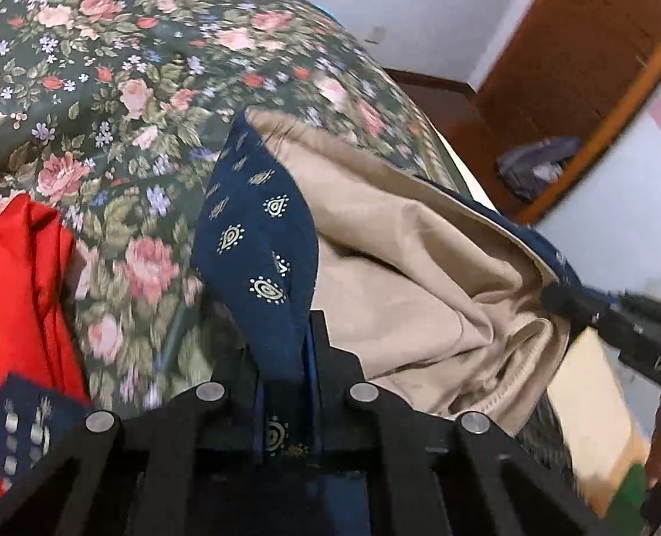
**Depth check: is the spot at (440, 173) in front of the dark green floral bedspread seen at (124, 101) from the camera's point of view? Answer in JSON.**
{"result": false}

**The spot at (562, 77) further away than the spot at (299, 250)? Answer in JSON.**
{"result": true}

**which one is more distant the spot at (518, 119) or the spot at (155, 50)
Answer in JSON.**
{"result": "spot at (518, 119)"}

**Report the point-to-point distance between the dark green floral bedspread seen at (124, 101) and the spot at (440, 173). In mm, please. A rough figure will do. Answer in JSON.**
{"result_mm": 431}

**Which is the more distant of the spot at (170, 39) and the spot at (200, 197)? Answer in JSON.**
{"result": "spot at (170, 39)"}

**Tell me the distance between the spot at (200, 197) and the spot at (170, 39). In mm, please. A rough figure will do. Answer in JSON.**
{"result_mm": 284}

**For the log: distance between the spot at (562, 77) and the spot at (299, 250), in mm? A rough figure will do. Answer in JSON.**
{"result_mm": 2002}

